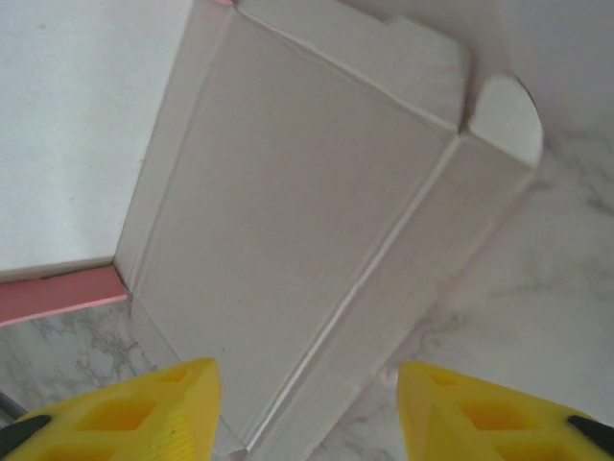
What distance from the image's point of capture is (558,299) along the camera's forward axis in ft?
0.387

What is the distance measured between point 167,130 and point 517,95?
18.4cm

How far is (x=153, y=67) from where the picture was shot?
8.19 inches

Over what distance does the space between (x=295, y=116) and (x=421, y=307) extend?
0.322ft

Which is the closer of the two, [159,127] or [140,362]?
[159,127]

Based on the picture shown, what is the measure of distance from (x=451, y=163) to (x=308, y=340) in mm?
100

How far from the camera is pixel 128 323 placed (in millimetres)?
269

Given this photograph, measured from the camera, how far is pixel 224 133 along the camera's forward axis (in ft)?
0.645

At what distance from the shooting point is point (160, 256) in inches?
9.41

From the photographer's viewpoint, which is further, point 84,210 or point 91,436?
point 84,210

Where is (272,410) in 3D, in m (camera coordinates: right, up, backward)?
(-0.017, -0.091, -0.194)

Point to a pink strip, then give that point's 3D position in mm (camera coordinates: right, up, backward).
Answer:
[58,293], at (-154, -37, -232)

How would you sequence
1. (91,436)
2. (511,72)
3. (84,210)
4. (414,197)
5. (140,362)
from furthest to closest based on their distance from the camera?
(140,362) → (84,210) → (414,197) → (511,72) → (91,436)

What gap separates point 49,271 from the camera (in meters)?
0.235

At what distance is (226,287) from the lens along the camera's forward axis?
0.674 ft

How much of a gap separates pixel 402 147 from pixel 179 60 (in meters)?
0.144

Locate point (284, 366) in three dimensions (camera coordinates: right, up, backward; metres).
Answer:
(-0.011, -0.066, -0.187)

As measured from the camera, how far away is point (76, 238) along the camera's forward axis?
23.6 centimetres
